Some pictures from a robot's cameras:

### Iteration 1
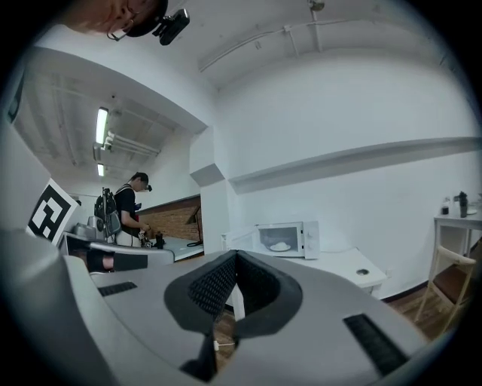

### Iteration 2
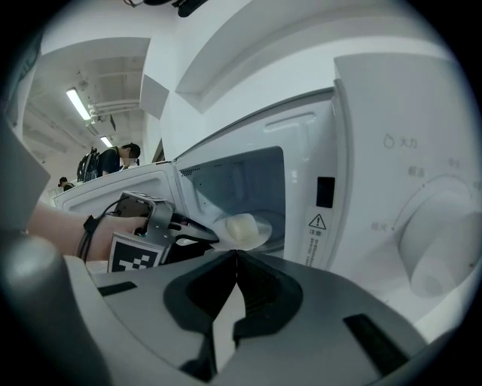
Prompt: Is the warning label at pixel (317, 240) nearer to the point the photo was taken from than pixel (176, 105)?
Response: Yep

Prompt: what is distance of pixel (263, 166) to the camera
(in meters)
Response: Around 0.38 meters

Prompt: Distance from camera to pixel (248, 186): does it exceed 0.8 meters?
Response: Nope

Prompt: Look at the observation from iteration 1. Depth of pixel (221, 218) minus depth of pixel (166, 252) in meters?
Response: Around 1.04 meters

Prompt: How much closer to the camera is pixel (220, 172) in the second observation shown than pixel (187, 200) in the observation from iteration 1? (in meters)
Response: 1.42 meters

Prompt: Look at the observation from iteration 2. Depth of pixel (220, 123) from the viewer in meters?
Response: Around 0.53 meters

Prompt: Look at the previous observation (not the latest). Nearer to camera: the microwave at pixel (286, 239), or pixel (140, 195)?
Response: The microwave at pixel (286, 239)

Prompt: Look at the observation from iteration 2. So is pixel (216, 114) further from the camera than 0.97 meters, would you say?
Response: Nope

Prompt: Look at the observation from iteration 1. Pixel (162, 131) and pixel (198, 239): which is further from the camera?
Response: Pixel (162, 131)

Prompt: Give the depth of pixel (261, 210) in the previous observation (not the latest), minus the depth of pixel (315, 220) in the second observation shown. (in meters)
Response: 1.07 meters

